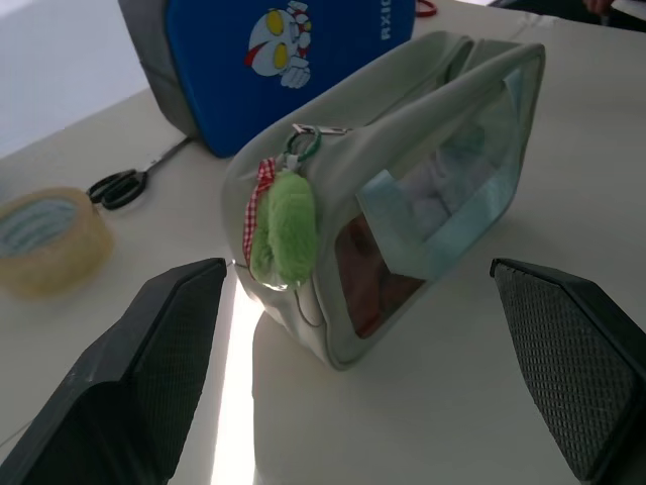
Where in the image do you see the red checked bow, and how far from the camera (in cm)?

(265, 175), 19.7 cm

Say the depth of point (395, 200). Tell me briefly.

Approximately 21.5 cm.

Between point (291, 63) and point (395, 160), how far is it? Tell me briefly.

The distance is about 29.9 cm.

